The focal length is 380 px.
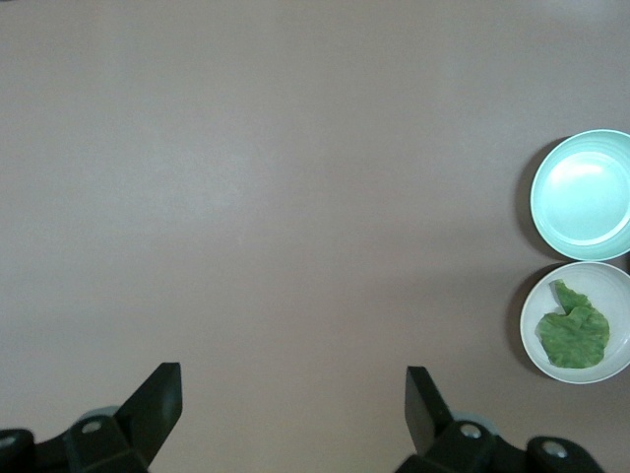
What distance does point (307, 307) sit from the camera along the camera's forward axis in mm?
624

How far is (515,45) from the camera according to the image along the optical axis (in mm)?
575

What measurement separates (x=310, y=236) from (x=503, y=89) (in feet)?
1.23

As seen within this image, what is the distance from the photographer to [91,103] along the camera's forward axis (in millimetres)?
597

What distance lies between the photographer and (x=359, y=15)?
0.57 metres

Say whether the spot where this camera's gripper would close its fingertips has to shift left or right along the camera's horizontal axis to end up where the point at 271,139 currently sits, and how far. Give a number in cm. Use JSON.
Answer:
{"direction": "left", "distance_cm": 6.3}

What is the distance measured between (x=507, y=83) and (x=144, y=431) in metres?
0.65

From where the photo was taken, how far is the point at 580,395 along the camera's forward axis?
628mm

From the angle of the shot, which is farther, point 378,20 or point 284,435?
point 284,435

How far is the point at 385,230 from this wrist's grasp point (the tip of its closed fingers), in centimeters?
46.6

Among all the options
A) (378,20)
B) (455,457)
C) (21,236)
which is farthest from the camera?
(21,236)

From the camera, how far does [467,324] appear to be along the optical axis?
62.1 cm

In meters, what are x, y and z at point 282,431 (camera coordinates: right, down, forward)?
(-0.061, 0.324, 0.646)

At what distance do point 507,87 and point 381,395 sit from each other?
53.1 centimetres

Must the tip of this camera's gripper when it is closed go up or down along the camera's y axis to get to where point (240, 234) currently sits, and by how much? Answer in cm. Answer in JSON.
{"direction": "up", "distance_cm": 7.3}

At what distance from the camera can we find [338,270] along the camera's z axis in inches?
24.26

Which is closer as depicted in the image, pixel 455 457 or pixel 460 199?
pixel 455 457

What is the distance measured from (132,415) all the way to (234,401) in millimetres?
578

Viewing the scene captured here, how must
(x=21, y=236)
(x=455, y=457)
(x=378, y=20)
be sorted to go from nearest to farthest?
(x=455, y=457)
(x=378, y=20)
(x=21, y=236)

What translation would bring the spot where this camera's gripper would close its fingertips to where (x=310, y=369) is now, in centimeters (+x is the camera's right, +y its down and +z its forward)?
(-0.2, 15.1, 47.0)

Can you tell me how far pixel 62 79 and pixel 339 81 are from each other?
1.424 ft

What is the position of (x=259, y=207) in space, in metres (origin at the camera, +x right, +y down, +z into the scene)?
(-0.094, -0.053, 0.609)

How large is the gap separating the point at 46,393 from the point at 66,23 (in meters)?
0.61

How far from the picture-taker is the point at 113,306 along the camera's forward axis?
63.0 cm

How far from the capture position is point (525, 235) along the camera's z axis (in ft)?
1.98

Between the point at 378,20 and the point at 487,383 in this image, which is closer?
the point at 378,20

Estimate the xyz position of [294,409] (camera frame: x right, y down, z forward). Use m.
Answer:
(-0.039, 0.284, 0.641)
